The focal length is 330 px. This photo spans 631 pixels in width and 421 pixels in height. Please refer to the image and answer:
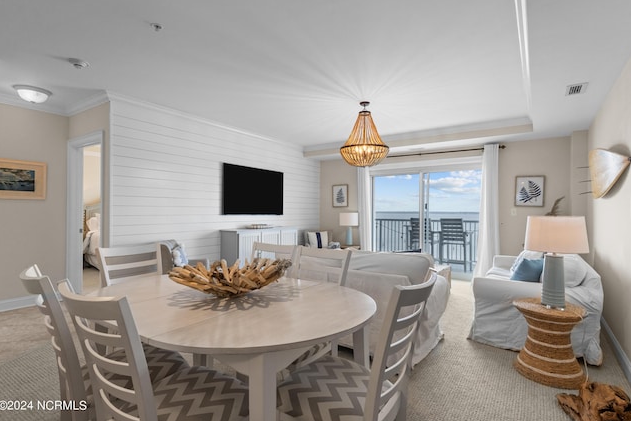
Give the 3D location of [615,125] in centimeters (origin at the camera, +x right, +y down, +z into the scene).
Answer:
(258, -73, 285)

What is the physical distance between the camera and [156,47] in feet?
8.84

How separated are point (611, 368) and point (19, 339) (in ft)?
16.1

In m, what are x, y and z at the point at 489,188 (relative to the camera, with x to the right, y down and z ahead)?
(2.75, -0.35, 5.25)

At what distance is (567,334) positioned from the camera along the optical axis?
2.31 metres

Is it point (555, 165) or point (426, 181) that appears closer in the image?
point (555, 165)

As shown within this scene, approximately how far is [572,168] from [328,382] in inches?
195

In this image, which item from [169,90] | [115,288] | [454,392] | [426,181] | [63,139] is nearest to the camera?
[115,288]

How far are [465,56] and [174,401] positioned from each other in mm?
3106

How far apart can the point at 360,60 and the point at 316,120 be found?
1907 mm

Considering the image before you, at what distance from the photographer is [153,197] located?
13.6 ft

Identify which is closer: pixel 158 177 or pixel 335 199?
pixel 158 177

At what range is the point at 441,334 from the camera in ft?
9.85

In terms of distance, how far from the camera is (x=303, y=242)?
6.66 m

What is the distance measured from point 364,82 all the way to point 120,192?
2.97m

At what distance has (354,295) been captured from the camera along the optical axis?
5.39 feet

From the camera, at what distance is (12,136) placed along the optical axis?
3.87m

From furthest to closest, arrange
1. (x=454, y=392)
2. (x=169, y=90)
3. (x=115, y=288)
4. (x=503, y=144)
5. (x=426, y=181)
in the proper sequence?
(x=426, y=181) > (x=503, y=144) > (x=169, y=90) > (x=454, y=392) > (x=115, y=288)

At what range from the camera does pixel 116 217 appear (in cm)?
376

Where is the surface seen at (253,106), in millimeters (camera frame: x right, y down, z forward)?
(-777, -1303, 4171)

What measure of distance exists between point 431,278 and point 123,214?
147 inches

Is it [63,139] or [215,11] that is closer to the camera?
[215,11]

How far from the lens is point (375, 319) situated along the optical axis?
8.36ft
